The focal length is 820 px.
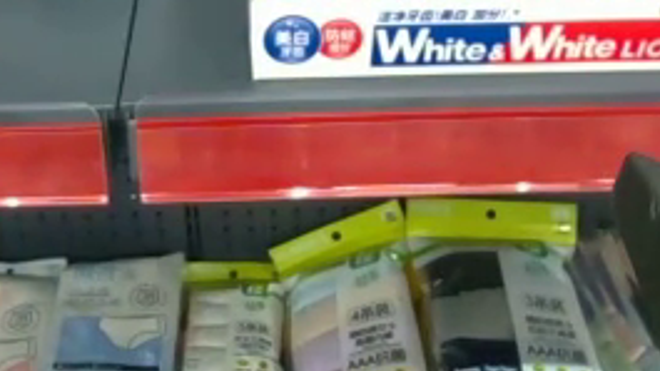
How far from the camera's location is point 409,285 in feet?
2.492

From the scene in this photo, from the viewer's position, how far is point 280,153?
361mm

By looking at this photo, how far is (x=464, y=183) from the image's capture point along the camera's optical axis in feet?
1.231

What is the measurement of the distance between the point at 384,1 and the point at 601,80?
10.7cm

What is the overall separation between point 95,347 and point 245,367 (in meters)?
0.136

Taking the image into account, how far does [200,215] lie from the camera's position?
801 millimetres

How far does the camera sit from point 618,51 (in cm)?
38.7

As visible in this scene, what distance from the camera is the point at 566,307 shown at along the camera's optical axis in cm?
72.2

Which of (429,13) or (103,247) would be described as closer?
(429,13)

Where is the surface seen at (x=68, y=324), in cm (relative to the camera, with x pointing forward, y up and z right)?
(72.6, -12.8, -24.1)

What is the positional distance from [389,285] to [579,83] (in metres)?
0.393

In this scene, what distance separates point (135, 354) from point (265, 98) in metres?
0.422

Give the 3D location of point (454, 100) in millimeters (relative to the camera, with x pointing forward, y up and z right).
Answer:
(366, 36, 52)

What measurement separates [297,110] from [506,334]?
39.3 centimetres

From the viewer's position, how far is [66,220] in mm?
782

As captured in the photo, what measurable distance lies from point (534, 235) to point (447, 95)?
44.9cm

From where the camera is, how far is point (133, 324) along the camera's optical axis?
732mm

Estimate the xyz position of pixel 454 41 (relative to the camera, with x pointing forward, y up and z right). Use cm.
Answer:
(37.1, 6.3, 5.3)

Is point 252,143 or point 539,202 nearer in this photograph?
point 252,143

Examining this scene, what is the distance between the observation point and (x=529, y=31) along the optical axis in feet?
1.223

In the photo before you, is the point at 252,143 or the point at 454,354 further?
the point at 454,354
